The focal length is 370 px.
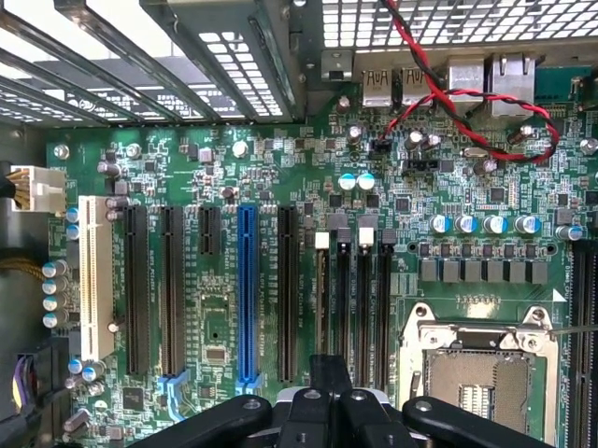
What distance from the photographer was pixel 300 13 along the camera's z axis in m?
0.123

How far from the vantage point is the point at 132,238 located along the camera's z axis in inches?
7.47

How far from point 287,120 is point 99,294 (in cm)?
13.2

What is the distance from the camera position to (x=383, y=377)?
187 millimetres

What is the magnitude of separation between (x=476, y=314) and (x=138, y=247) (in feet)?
0.582

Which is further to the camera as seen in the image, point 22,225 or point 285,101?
point 22,225

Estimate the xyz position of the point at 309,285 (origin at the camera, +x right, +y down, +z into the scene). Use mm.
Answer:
(6, 30, 192)

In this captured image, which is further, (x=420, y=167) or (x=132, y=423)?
(x=132, y=423)

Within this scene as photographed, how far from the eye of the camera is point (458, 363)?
0.184m

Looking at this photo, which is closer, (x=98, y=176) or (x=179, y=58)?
(x=179, y=58)

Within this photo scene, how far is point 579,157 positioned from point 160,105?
201 millimetres

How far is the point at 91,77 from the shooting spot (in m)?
0.131

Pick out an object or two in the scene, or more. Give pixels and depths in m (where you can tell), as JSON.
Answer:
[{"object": "open CPU socket", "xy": [481, 368], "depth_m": 0.183}, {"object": "ram", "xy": [321, 299], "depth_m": 0.185}, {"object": "red cable", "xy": [447, 100]}]

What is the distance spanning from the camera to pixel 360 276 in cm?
18.5

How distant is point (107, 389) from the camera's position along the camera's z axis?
0.673ft

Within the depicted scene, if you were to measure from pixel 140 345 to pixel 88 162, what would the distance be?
104 millimetres

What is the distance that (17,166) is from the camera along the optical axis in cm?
17.9

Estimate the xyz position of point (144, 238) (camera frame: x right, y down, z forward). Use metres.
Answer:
(-0.082, 0.005, 0.196)
